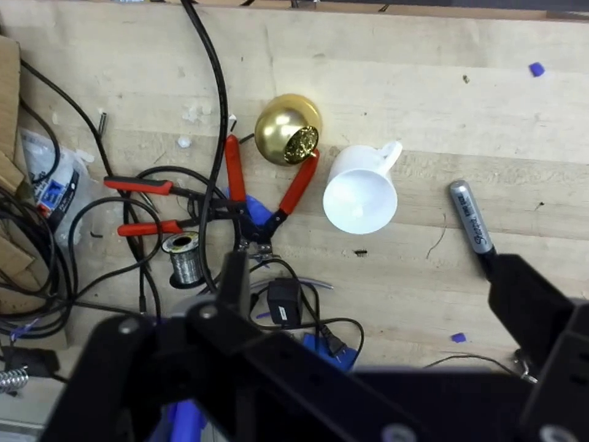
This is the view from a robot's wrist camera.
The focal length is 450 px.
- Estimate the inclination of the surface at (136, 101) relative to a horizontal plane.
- ~0°
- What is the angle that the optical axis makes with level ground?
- ~61°
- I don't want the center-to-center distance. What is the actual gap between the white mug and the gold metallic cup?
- ~0.9 inches
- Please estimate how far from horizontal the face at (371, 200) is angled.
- ~0°
